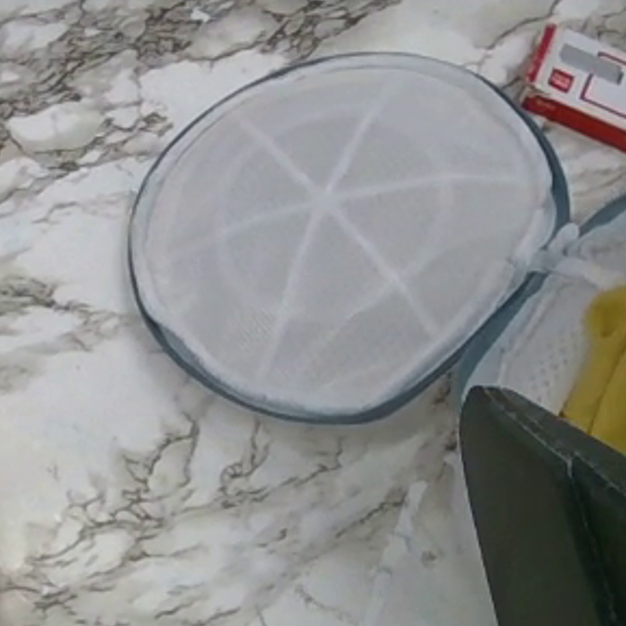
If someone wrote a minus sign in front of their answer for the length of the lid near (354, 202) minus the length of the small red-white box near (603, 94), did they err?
yes
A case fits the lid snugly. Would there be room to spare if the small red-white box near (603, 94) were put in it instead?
yes
